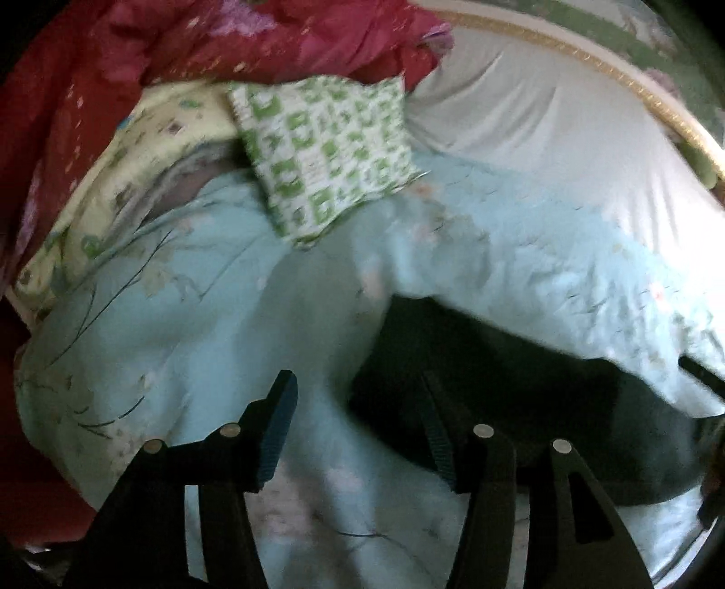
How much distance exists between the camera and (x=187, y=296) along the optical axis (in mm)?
200

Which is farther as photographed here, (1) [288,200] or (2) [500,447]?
(1) [288,200]

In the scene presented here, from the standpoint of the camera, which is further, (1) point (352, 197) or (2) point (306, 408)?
(1) point (352, 197)

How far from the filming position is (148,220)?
23.7cm

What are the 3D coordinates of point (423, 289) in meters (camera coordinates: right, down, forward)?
(0.075, -0.017, 0.308)

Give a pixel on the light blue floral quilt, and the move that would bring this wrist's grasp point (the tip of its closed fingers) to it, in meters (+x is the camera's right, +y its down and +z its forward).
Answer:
[204, 317], offset (-0.123, -0.024, 0.073)

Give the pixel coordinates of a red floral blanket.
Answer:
(204, 50)

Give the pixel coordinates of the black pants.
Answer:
[521,385]

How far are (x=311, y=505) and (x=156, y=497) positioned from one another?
0.130m

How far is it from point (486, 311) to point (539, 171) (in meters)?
0.459

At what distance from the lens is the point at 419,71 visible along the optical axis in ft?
1.380

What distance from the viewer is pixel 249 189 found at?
0.333 metres

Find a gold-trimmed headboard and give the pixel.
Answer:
(589, 64)

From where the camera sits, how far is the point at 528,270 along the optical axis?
1.177 feet

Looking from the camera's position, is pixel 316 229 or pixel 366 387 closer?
pixel 366 387

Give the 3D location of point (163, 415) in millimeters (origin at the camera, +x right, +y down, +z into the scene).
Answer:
(-130, 74, 144)

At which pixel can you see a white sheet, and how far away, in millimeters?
(544,127), 417 millimeters

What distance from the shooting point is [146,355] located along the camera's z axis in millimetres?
154

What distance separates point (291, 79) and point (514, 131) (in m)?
0.477

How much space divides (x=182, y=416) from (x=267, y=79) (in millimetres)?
404

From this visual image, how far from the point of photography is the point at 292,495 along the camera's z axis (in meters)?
0.147

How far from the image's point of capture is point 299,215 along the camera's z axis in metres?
0.347
